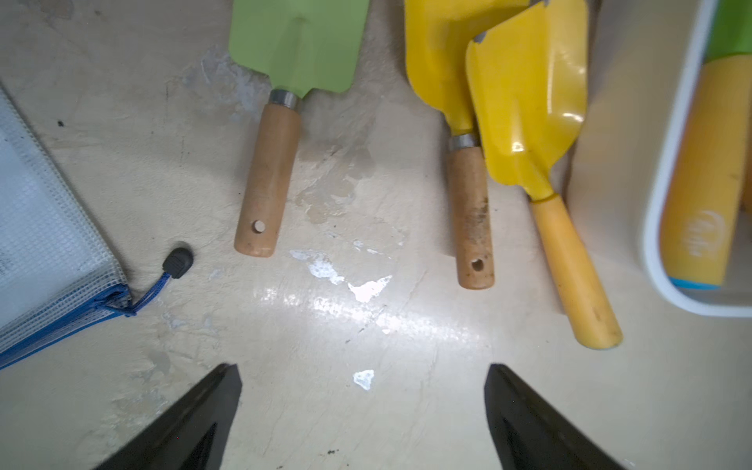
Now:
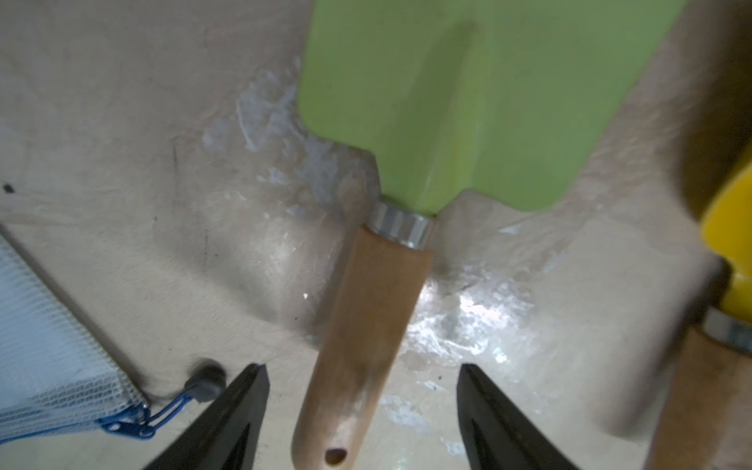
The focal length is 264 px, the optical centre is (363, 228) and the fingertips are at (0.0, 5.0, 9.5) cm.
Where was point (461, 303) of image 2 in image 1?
[333, 165]
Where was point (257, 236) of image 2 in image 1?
[213, 136]
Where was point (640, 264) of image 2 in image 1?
[413, 126]
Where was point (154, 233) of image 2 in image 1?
[151, 142]
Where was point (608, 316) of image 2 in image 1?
[411, 161]
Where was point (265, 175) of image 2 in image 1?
[216, 98]
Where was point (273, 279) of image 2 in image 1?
[223, 165]
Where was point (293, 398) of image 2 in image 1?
[243, 268]
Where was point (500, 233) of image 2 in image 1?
[341, 116]
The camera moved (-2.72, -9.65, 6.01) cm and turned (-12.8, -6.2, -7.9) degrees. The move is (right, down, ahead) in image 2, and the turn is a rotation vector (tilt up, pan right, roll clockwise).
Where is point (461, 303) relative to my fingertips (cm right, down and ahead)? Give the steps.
Same point in image 1: (333, 165)
Lens distortion: small
Corrected for the turn = (333, 165) rotated by (12.8, 6.2, 7.9) degrees = (374, 97)
Shift in y = 97 - 303 = -206 px
Pixels from centre = 97 - 228 = -131 px
Depth = (focal length * move down - pixels from centre * move ahead) / shift = (264 * (-9.65) - (-131) * 6.01) / (-206) = (-2547.6 - (-787.31)) / (-206) = -1760.29 / (-206) = 8.5 cm
Right of the camera = (x - centre x) * depth / focal length = (461 - 363) * 8.5 / 264 = 3.2 cm
Down from the camera = (y - centre y) * depth / focal length = (303 - 228) * 8.5 / 264 = 2.4 cm
Offset = (right, down, depth) - fingertips = (3.2, 2.4, 8.5) - (0.0, 5.0, 9.5) = (3.2, -2.6, -1.0) cm
Between the fingers? no
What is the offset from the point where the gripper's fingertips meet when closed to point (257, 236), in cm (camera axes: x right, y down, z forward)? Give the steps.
Same point in image 1: (213, 136)
Lens distortion: small
Corrected for the turn = (213, 136) rotated by (12.8, 6.2, 7.9) degrees = (253, 50)
Shift in y = 50 - 236 = -186 px
Pixels from centre = 50 - 228 = -178 px
Depth = (focal length * move down - pixels from centre * move ahead) / shift = (264 * (-9.65) - (-178) * 6.01) / (-186) = (-2547.6 - (-1069.78)) / (-186) = -1477.82 / (-186) = 7.9 cm
Right of the camera = (x - centre x) * depth / focal length = (257 - 363) * 7.9 / 264 = -3.2 cm
Down from the camera = (y - centre y) * depth / focal length = (236 - 228) * 7.9 / 264 = 0.2 cm
Offset = (right, down, depth) - fingertips = (-3.2, 0.2, 7.9) - (0.0, 5.0, 9.5) = (-3.2, -4.8, -1.6) cm
Between the fingers? no
